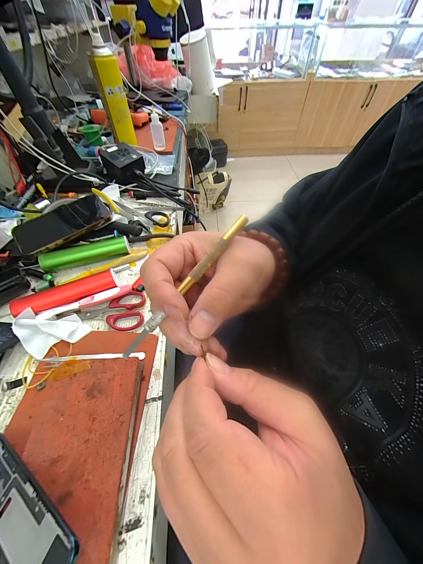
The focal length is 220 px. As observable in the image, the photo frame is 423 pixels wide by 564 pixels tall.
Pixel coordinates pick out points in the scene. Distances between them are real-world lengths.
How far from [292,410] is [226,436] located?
47mm

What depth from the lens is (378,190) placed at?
0.18 metres

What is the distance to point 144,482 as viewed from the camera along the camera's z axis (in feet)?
0.72

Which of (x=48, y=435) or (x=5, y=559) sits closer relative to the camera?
(x=5, y=559)

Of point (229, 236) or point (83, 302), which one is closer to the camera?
point (229, 236)

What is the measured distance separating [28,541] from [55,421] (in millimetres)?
83

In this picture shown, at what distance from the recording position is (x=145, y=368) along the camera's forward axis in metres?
0.28

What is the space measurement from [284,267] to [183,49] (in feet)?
5.11

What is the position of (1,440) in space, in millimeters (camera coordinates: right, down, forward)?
(-215, 162, 222)

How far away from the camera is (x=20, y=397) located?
0.26 meters

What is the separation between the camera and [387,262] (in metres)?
0.17

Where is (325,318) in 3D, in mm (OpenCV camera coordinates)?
(115, 37, 219)

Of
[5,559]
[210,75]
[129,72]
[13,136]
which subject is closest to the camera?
[5,559]

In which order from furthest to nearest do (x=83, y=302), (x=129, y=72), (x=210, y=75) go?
(x=210, y=75) > (x=129, y=72) > (x=83, y=302)

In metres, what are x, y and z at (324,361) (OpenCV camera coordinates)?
(0.105, 0.075, 0.202)

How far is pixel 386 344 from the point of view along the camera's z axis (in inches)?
6.54

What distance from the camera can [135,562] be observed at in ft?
0.62

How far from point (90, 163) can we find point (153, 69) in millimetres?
865

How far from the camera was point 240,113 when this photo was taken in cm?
212.0

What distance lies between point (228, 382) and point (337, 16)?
2963mm

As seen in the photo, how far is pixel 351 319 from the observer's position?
0.19 m

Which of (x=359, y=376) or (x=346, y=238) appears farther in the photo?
(x=346, y=238)

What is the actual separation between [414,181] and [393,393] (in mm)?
158
